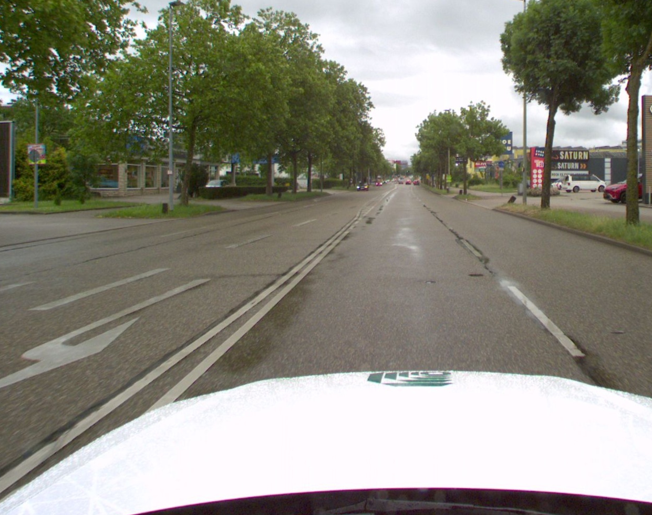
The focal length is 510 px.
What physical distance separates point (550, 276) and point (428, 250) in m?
3.63

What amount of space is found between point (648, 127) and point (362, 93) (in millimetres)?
38085

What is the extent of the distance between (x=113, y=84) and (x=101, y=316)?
22.6m

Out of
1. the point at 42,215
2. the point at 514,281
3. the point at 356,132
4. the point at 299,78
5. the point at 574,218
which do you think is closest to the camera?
the point at 514,281

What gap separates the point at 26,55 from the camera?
1348cm

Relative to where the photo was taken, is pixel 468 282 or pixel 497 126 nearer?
pixel 468 282

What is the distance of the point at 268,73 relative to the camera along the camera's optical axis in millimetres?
25422

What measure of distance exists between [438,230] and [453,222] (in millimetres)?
2711

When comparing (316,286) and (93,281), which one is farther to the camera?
(93,281)

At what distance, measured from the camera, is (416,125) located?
72.3 meters

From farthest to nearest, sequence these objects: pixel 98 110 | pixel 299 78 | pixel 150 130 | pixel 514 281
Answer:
1. pixel 299 78
2. pixel 150 130
3. pixel 98 110
4. pixel 514 281

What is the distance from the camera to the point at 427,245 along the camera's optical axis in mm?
11736

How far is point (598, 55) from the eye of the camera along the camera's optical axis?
15.0 meters

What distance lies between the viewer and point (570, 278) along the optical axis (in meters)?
7.26

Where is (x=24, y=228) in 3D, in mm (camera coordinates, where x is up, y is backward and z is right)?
(1168, -19769, -10345)

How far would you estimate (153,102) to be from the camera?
30403mm

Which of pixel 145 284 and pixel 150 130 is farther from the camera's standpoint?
pixel 150 130

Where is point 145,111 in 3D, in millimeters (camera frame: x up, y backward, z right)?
(7168, -25970, -8691)

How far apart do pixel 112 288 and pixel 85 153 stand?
24.2 meters

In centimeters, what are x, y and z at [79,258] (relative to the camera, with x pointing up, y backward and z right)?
(7, -1255, -540)

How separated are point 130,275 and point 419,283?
5.20m

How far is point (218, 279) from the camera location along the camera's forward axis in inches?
344

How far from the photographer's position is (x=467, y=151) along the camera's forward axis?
43068mm
